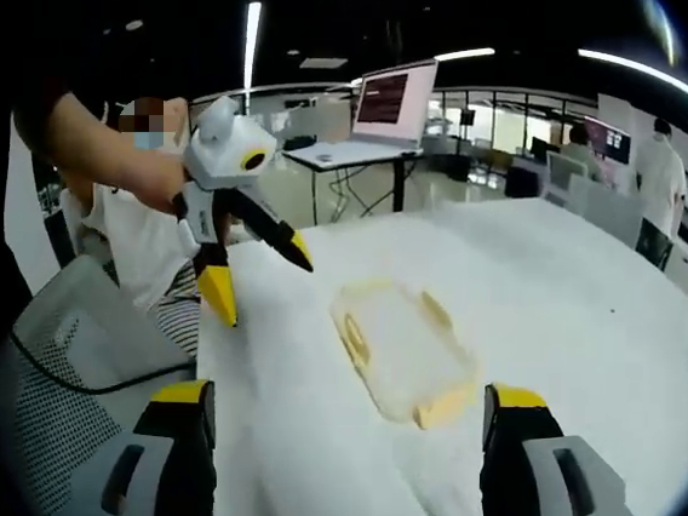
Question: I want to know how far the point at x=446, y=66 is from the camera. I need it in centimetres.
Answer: 413.8 centimeters

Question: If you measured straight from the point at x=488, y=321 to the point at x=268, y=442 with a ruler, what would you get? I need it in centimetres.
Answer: 27.6 centimeters

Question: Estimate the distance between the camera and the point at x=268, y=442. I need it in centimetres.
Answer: 16.5 centimeters

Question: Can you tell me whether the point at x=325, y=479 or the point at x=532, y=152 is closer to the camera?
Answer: the point at x=325, y=479

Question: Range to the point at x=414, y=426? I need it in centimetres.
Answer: 17.4 centimeters

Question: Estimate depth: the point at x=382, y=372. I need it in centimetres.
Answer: 22.8 centimeters

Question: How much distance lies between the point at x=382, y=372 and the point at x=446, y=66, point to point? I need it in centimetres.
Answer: 624.5 centimeters

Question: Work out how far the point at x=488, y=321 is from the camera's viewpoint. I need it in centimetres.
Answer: 27.5 centimeters

